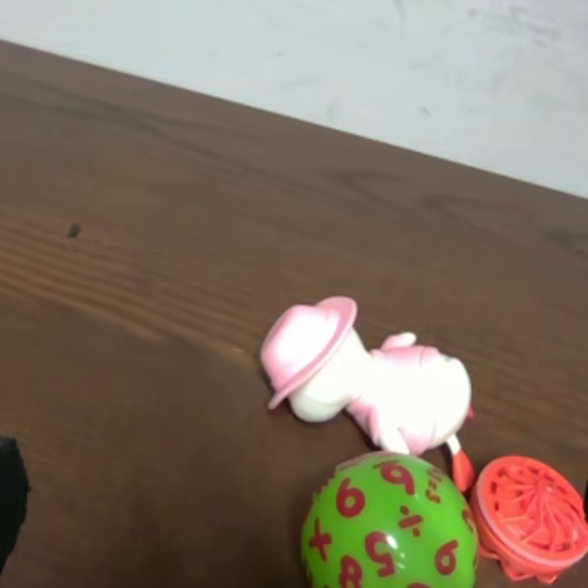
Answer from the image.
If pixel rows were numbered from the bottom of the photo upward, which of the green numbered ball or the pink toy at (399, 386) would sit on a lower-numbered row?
The green numbered ball

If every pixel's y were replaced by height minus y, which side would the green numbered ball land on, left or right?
Right

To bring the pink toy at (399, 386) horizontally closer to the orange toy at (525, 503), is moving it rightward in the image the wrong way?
No

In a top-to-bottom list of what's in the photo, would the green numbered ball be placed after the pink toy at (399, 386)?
Yes

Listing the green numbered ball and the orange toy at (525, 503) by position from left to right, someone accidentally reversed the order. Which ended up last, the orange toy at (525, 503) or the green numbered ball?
The green numbered ball

